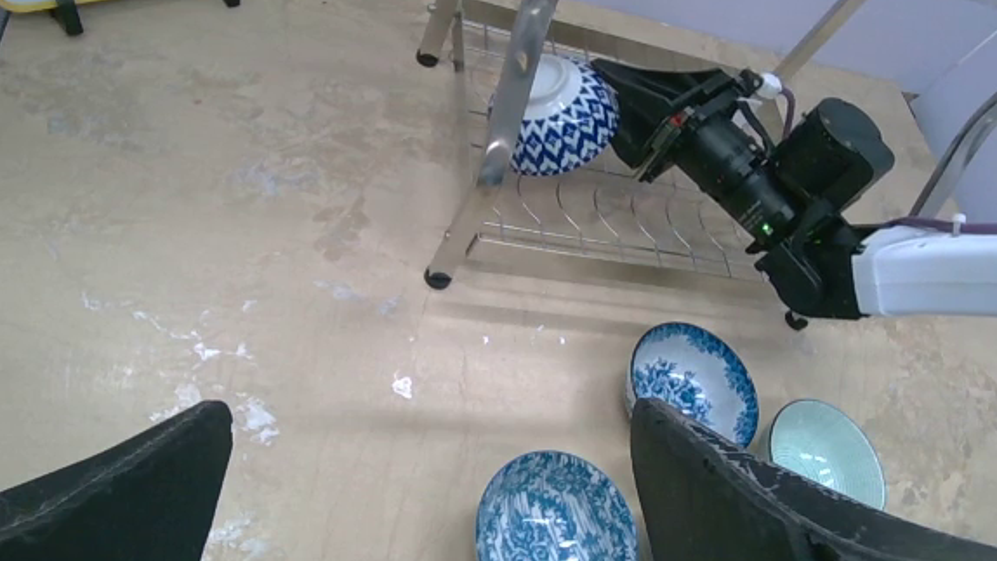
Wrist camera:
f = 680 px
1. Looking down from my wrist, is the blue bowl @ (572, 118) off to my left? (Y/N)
N
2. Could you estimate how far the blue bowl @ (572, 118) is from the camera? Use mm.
539mm
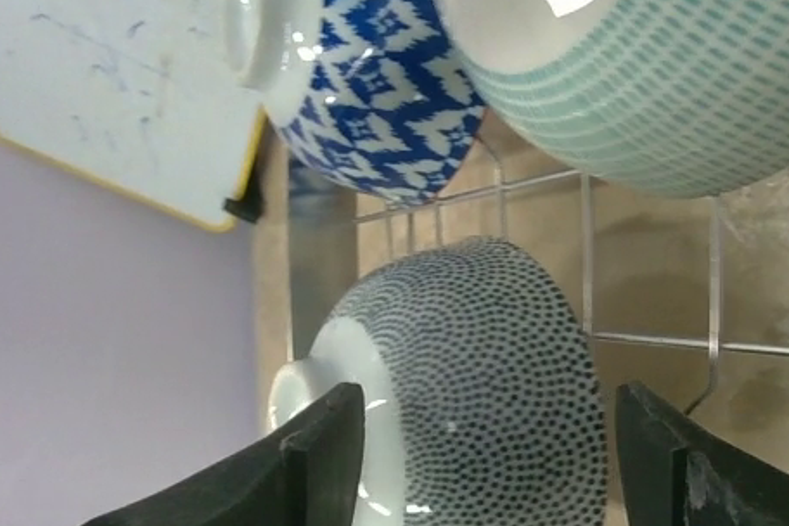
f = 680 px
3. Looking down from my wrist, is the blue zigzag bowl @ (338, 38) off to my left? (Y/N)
Y
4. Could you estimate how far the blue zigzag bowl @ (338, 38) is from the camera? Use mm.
183mm
